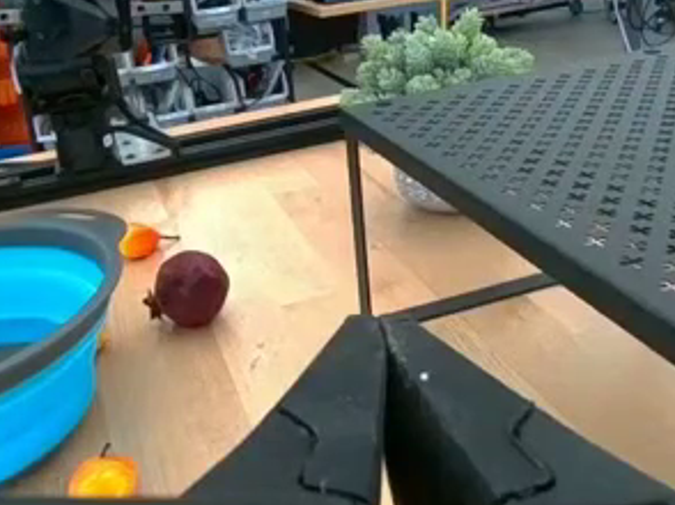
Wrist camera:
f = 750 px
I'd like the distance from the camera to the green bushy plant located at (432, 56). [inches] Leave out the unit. 20.9
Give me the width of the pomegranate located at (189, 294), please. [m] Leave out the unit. 0.039
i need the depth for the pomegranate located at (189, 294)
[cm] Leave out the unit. 39.8
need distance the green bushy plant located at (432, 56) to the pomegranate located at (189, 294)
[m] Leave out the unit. 0.256
